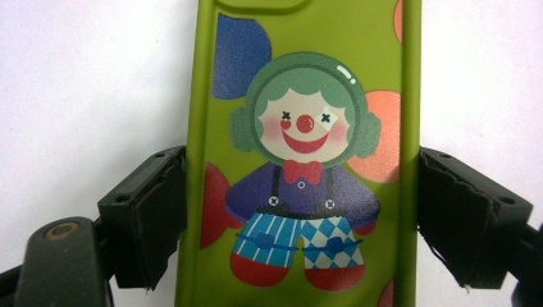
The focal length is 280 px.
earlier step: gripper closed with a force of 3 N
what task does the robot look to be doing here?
It looks to be gripping a phone case by its sides, maybe to pick it up or put it down.

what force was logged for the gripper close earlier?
The gripper closed with a force of 3 N.

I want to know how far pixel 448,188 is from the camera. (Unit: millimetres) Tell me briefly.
Pixel 448,188 sits about 70mm away.

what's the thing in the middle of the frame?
It's a green phone case with a cartoon clown printed on it.

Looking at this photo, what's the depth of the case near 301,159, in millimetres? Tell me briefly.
The camera is 83mm from the case near 301,159.

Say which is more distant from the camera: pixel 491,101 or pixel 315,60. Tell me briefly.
Pixel 491,101 lies farther out.

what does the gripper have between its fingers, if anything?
a green phone case with a clown on it

